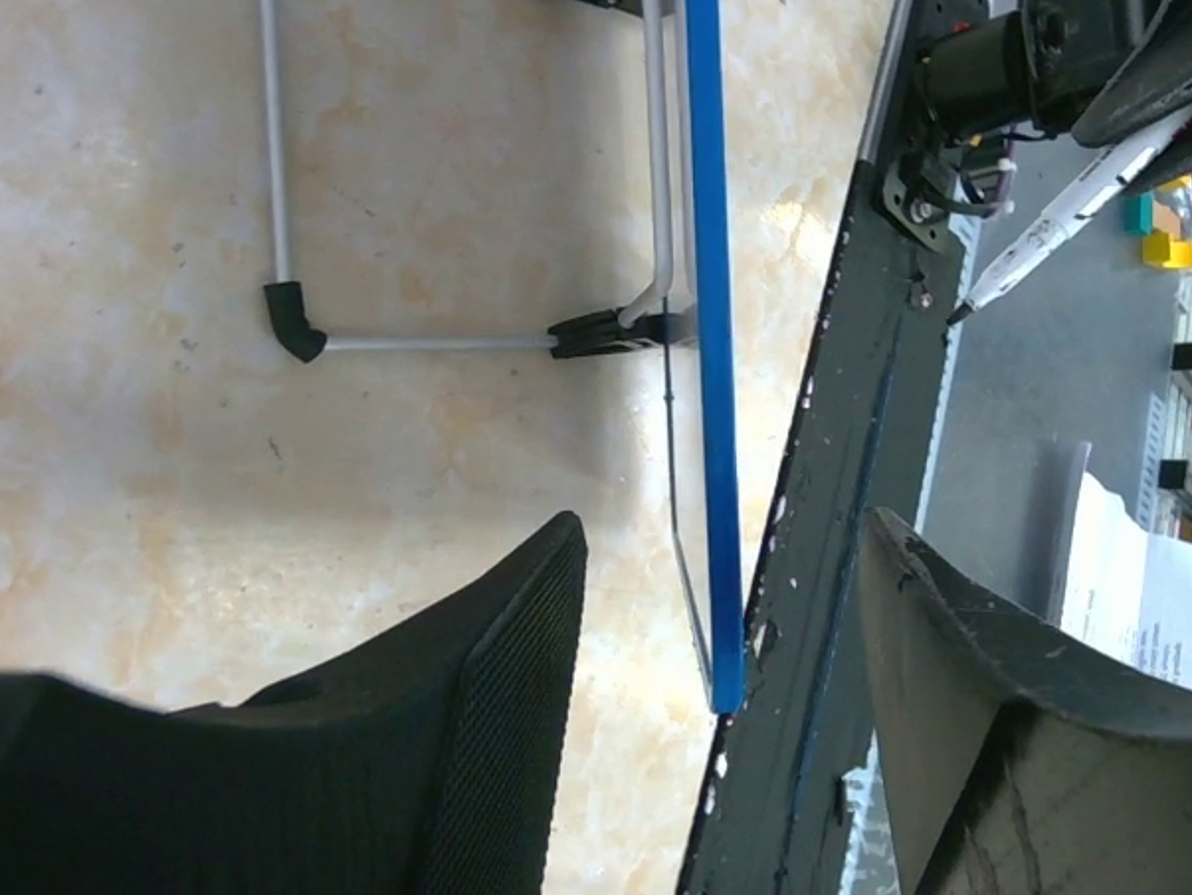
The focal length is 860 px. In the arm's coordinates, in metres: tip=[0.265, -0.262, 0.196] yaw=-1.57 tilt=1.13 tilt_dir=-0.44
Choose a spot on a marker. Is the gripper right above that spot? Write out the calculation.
Marker: at (1119, 163)
Going straight down, the gripper lands at: (721, 530)
Gap right in the picture ≈ 0.106 m
Gap up in the picture ≈ 0.088 m
Picture right, in the arm's axes = (cos(yaw), sin(yaw)) = (cos(-1.57), sin(-1.57)) = (0.001, -1.000)
Picture up, in the arm's axes = (-sin(yaw), cos(yaw)) = (1.000, 0.001)
Move = gap right × picture right + gap up × picture up = 0.106 × (0.001, -1.000) + 0.088 × (1.000, 0.001) = (0.088, -0.106) m
New position = tip + move = (0.265, -0.262) + (0.088, -0.106) = (0.353, -0.368) m
Length of the move = √(0.088² + (-0.106)²) = 0.138 m
Lined up (within 0.02 m)? 0.138 ≥ 0.02, so no
